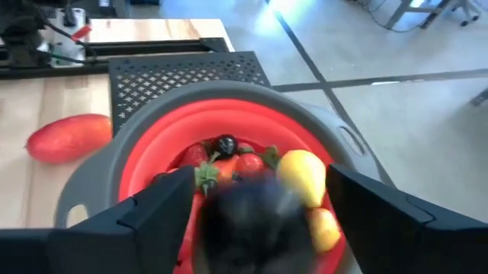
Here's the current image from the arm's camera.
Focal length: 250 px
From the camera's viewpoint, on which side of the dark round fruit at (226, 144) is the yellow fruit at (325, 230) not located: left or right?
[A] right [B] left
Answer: [B] left
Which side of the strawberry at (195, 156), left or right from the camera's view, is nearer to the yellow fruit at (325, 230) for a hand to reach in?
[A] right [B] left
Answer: [A] right
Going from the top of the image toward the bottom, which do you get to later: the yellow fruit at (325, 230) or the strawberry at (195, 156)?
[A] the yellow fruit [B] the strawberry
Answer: [A] the yellow fruit
